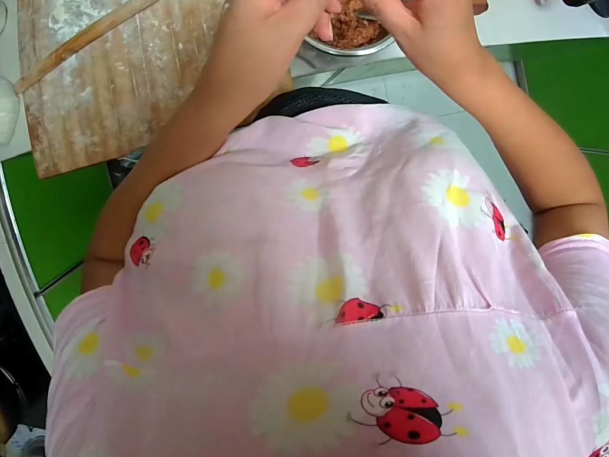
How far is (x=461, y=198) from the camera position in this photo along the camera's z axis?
24.5cm

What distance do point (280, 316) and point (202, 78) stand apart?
0.160 m

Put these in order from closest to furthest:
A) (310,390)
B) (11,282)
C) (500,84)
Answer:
(310,390) → (500,84) → (11,282)

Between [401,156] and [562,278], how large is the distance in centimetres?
16.7

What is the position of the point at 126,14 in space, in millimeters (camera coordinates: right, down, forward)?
(-280, -319, 436)

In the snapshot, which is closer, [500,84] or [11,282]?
[500,84]

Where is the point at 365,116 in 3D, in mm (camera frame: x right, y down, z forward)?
(59, -107, 334)

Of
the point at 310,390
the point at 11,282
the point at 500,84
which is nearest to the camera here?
the point at 310,390

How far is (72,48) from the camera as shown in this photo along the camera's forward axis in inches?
17.39

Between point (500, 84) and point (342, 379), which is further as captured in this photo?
point (500, 84)

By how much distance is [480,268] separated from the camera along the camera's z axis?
211 mm

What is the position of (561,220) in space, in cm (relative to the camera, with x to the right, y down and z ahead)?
(25.1, 0.4, 28.8)

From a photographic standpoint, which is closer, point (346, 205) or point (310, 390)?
point (310, 390)

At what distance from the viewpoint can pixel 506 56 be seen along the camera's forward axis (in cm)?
118.1

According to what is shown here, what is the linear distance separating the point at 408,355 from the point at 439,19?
0.194 metres

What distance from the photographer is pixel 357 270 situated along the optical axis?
0.218 m

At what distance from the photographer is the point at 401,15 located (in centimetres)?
19.2

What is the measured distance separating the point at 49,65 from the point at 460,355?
660mm

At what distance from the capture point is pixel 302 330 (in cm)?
18.9

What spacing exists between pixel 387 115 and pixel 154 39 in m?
0.393

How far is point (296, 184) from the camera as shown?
26.7cm

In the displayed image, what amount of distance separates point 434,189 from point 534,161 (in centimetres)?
11.1

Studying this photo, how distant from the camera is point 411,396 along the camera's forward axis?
153 millimetres
